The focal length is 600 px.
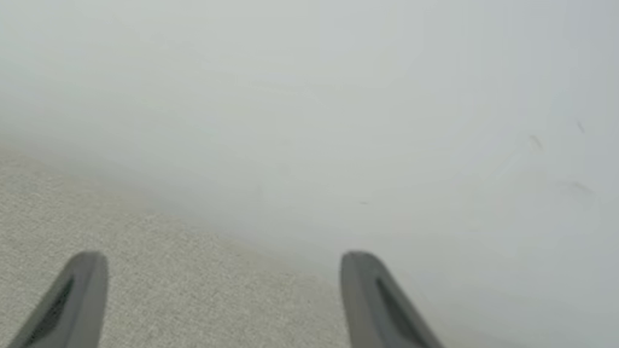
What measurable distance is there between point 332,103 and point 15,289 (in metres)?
0.345

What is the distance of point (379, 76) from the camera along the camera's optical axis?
0.559 metres

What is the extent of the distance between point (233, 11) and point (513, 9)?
0.785 ft

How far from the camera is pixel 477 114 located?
55.2 cm

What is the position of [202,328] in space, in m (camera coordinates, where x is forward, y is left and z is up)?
(0.358, 0.067, -0.096)

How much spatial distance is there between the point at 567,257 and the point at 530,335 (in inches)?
3.87

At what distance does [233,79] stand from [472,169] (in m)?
0.243

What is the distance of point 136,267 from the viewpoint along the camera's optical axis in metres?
0.389

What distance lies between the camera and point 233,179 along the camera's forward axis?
646mm

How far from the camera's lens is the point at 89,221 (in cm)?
42.0

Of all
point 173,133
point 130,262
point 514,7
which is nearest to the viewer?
point 130,262

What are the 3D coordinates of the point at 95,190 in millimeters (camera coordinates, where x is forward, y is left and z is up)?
(472, 177, -12)

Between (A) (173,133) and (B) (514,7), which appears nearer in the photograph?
(B) (514,7)

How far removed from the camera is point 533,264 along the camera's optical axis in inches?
23.54

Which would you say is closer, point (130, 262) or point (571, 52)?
point (130, 262)

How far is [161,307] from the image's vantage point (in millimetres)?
362

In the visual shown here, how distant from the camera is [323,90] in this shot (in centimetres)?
57.6

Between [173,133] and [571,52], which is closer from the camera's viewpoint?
[571,52]

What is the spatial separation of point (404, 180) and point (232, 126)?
182 mm

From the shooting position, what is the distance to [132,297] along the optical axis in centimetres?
36.0

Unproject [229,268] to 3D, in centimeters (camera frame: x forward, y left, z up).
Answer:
(42.8, 5.9, -6.9)

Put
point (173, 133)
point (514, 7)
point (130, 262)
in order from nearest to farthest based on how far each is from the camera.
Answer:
1. point (130, 262)
2. point (514, 7)
3. point (173, 133)

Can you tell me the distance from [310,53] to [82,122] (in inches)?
11.26
